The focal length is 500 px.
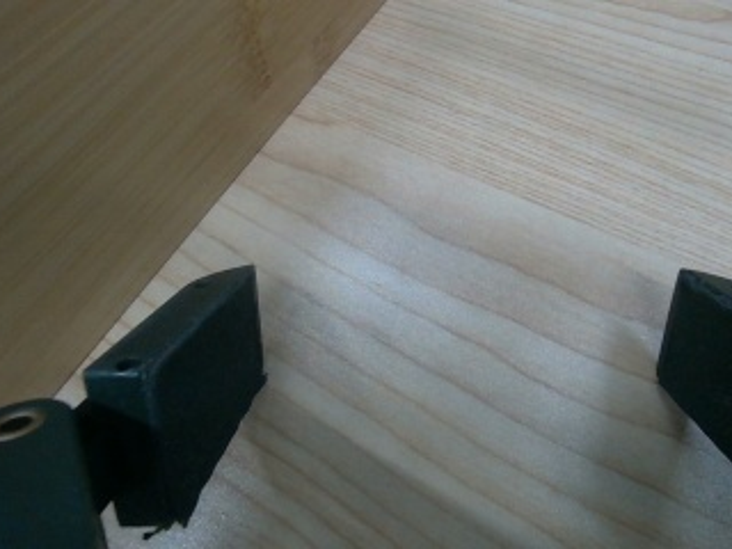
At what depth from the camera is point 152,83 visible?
0.320 ft

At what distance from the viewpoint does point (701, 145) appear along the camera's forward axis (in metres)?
0.120

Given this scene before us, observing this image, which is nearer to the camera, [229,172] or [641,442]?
[641,442]

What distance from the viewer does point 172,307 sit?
7.7 centimetres

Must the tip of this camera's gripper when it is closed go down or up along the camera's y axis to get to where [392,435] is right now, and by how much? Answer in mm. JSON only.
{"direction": "down", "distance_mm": 24}

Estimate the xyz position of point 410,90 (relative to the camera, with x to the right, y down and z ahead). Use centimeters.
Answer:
(1.3, -5.1, 13.7)

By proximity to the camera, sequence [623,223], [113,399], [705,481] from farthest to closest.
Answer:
1. [623,223]
2. [705,481]
3. [113,399]

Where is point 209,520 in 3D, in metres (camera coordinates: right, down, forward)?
(-0.028, 0.044, 0.091)

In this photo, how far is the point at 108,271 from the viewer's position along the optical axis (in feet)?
0.346

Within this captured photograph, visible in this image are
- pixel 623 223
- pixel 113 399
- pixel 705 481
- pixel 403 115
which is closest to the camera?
pixel 113 399

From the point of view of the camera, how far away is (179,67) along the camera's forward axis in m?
0.101

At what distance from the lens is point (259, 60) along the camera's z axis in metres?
0.119

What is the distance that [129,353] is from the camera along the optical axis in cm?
6.5

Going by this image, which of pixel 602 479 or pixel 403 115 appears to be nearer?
pixel 602 479

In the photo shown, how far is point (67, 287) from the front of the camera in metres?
0.099

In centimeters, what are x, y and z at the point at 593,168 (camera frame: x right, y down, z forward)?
(5.7, -2.7, 12.0)

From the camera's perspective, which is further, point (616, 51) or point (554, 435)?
point (616, 51)

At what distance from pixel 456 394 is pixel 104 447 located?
0.198ft

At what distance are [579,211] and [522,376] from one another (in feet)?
0.143

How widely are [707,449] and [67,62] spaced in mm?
131

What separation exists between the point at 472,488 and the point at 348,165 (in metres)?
0.080

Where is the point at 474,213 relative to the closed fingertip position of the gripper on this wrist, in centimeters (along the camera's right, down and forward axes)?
(0.7, -2.1, 0.6)

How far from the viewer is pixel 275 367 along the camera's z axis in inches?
4.08

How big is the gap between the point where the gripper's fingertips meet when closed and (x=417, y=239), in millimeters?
17

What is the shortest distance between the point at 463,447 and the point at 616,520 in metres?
0.030

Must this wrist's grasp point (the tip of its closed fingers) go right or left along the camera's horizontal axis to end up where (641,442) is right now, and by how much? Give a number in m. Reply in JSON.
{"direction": "right", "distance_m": 0.033}

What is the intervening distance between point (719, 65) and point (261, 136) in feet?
0.426
